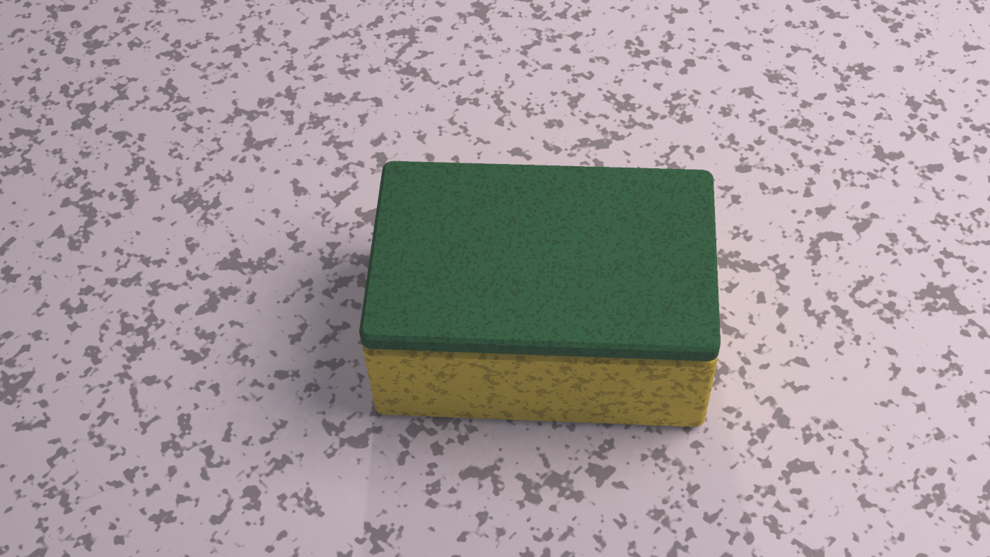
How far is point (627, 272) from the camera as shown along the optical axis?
33.2 cm

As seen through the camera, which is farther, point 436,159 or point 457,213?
point 436,159

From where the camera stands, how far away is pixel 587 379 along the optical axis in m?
0.332

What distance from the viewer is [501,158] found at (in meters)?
0.407

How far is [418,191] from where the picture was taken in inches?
13.73

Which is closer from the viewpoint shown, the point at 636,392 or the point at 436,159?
the point at 636,392

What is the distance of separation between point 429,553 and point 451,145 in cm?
13.5

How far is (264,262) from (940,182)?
0.202 meters

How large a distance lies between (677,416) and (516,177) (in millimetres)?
76

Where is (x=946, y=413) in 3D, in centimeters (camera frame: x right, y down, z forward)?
(12.0, 3.6, 35.1)

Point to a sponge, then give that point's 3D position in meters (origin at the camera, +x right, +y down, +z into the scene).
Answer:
(543, 293), at (0.012, 0.004, 0.329)

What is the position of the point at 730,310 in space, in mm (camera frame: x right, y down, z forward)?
(66, 9, 372)

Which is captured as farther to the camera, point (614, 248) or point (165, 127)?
point (165, 127)

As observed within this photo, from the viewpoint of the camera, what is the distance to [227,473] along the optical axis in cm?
34.7

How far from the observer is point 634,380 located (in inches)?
13.04

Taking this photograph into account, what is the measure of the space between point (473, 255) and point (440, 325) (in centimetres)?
2.2

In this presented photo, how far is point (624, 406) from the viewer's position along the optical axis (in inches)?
13.47

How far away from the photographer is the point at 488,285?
0.330 m
